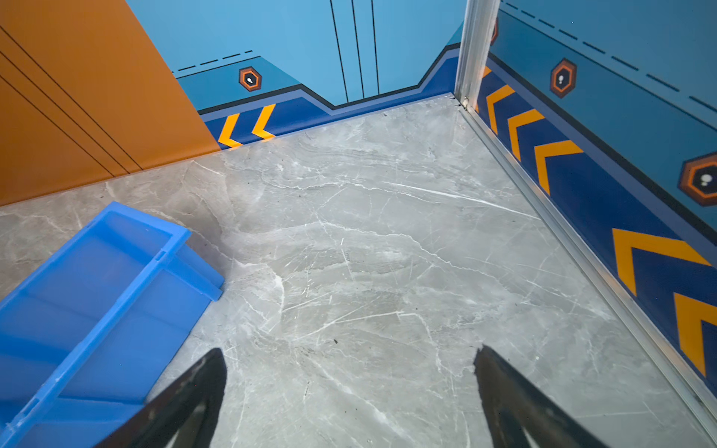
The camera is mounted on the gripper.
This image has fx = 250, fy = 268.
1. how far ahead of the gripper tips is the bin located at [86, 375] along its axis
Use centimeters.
roughly 8.7 cm
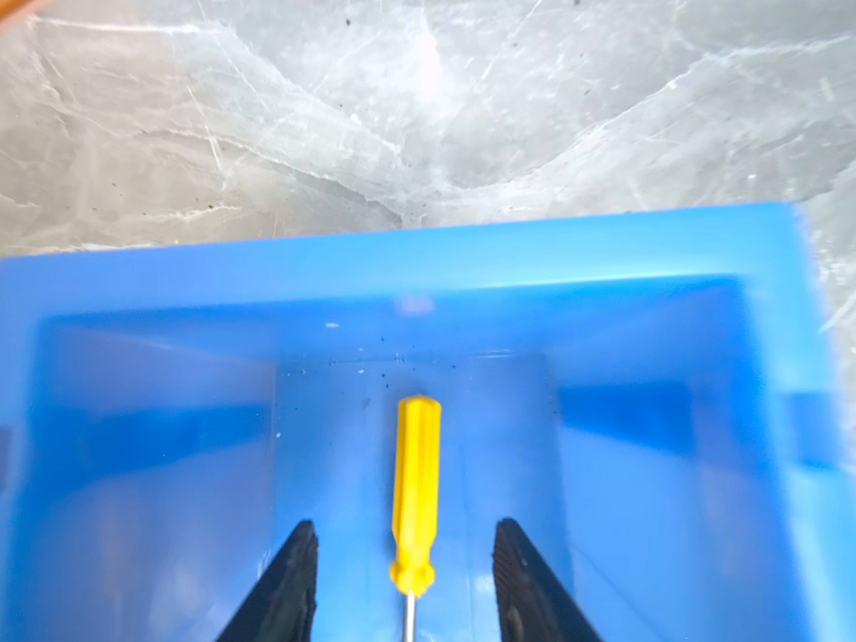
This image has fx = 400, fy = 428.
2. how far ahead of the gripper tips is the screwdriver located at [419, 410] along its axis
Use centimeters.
roughly 6.7 cm
